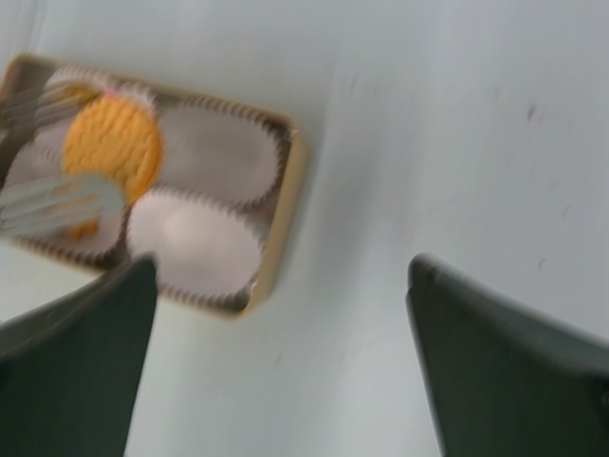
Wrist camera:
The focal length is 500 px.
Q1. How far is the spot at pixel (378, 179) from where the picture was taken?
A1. 0.305 meters.

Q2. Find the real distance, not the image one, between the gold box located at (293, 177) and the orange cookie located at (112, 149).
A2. 0.112 meters.

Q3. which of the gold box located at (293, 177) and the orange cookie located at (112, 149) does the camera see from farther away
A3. The gold box.

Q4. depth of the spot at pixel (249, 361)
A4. 0.315 meters.

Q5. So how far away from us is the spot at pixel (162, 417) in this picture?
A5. 0.324 meters.

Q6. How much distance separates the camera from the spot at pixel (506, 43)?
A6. 0.294 meters.

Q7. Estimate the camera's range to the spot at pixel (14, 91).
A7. 0.301 meters.

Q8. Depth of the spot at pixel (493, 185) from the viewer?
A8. 0.294 meters.

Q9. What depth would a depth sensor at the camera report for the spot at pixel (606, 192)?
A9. 0.285 meters.

